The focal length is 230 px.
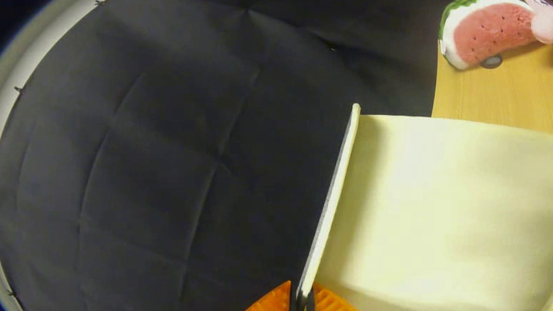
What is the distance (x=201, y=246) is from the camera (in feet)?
1.954

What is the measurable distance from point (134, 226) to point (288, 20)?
0.892 meters

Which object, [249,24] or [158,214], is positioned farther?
[249,24]

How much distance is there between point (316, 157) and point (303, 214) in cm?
20.9

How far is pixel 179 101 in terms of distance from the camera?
0.625 metres

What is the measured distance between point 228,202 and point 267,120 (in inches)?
11.60

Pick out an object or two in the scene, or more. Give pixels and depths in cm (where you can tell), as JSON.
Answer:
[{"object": "wooden table", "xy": [510, 94]}, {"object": "dark cloth wall", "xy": [148, 161], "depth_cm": 58.5}, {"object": "plush watermelon slice", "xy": [485, 30]}]

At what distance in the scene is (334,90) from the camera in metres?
0.751

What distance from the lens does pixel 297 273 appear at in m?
0.659

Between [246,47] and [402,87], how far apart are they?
1.995 feet

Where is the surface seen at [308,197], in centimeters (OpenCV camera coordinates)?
(9.7, 14.5, 69.8)

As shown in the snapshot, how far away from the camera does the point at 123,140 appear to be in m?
0.569

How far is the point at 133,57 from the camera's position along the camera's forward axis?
0.591m

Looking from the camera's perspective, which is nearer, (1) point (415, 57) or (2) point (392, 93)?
(1) point (415, 57)

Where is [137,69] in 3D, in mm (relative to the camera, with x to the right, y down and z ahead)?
(-441, -328, 594)

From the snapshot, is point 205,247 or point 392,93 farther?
point 392,93

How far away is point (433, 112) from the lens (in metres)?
0.421

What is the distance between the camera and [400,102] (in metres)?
0.829
